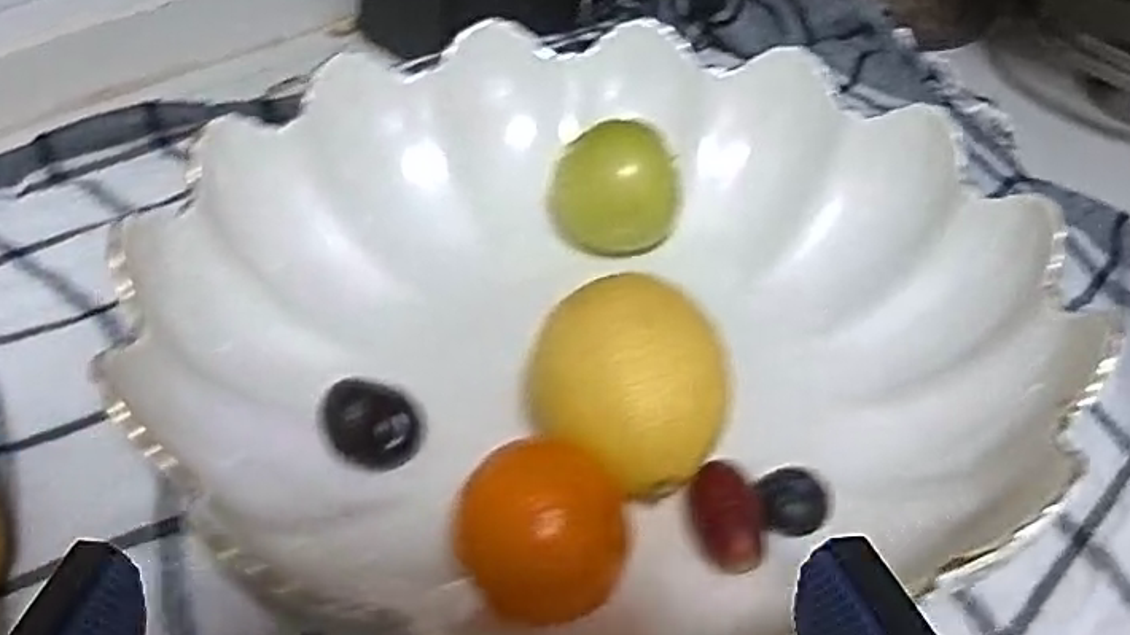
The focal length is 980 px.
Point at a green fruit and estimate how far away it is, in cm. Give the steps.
Position in the image: (616, 196)
Endpoints: (551, 187), (678, 187)
Apparent size = 678 - 551 = 127 px
Actual size ≈ 4.6 cm
Distance from the camera = focal length · actual size / apparent size = 980 · 4.6 / 127 = 35.5 cm
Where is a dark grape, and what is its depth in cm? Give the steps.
Position in the image: (370, 425)
Endpoints: (322, 408), (420, 441)
Apparent size = √((420 - 322)² + (441 - 408)²) = 103 px
Actual size ≈ 2.9 cm
Distance from the camera = focal length · actual size / apparent size = 980 · 2.9 / 103 = 27.6 cm
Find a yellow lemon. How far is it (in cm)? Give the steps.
Position in the image: (626, 376)
Endpoints: (547, 316), (717, 436)
Apparent size = √((717 - 547)² + (436 - 316)²) = 208 px
Actual size ≈ 5.6 cm
Distance from the camera = focal length · actual size / apparent size = 980 · 5.6 / 208 = 26.4 cm
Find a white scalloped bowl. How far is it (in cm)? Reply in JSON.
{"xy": [909, 354], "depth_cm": 30.0}
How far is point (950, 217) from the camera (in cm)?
30.6
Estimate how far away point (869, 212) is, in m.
0.34
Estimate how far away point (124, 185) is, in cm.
42.6
